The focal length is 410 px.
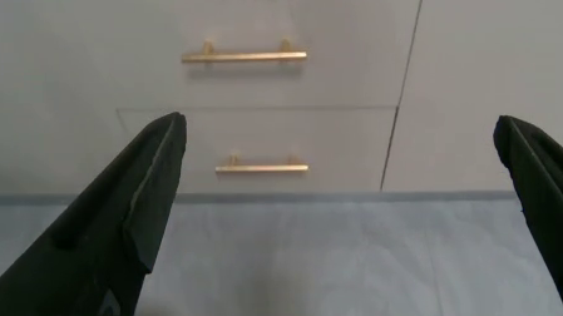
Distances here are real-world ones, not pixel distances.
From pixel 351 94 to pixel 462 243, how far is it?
15.98 inches

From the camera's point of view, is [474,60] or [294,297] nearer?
[474,60]

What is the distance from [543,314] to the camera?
701 mm

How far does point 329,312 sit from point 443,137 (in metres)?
0.37

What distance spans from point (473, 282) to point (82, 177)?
0.77 meters

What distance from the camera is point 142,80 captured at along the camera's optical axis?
0.60 meters

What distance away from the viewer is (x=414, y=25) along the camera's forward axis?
1.696 ft

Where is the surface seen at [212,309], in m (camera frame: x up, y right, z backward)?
(-0.273, -0.124, -0.766)

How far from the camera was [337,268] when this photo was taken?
30.99 inches

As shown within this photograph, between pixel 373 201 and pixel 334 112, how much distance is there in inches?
11.59

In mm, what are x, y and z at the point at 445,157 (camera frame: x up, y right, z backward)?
(1, 294, -711)

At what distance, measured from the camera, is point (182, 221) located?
882 millimetres

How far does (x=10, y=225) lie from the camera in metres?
0.92

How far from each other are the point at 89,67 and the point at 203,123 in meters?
0.18

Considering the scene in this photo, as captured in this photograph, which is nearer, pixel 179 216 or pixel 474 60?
pixel 474 60

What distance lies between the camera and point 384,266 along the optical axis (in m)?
0.78

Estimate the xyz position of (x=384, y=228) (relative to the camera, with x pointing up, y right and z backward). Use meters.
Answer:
(-0.144, 0.210, -0.828)

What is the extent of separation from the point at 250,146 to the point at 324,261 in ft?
0.89

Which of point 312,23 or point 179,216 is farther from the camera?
point 179,216

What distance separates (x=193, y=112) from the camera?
2.142 ft

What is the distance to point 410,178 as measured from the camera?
0.77 meters
